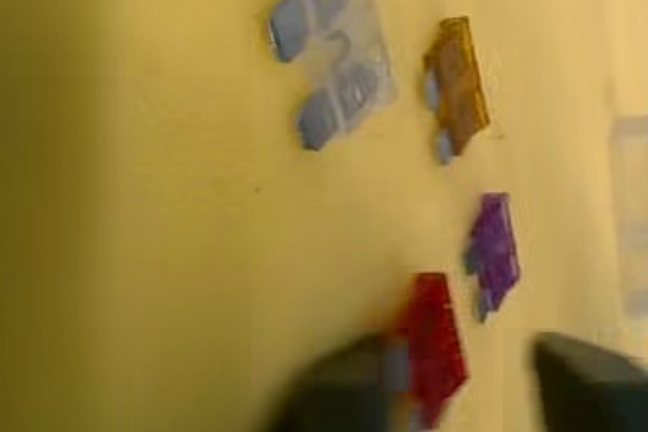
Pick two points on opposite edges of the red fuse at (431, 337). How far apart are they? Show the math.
Physical span ≈ 1.9 cm
Endpoints: (421, 273), (443, 411)
Span in pixels = √((443 − 421)² + (411 − 273)²) = 140 px
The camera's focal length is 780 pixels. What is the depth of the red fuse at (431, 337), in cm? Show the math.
Depth = focal length × physical span / span in pixels = 780 × 1.9 / 140 = 10.6 cm
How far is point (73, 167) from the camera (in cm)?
5.5
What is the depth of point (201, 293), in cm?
6.7
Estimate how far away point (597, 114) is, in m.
0.296
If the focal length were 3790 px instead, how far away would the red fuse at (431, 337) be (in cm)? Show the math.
Depth = focal length × physical span / span in pixels = 3790 × 1.9 / 140 = 51.4 cm
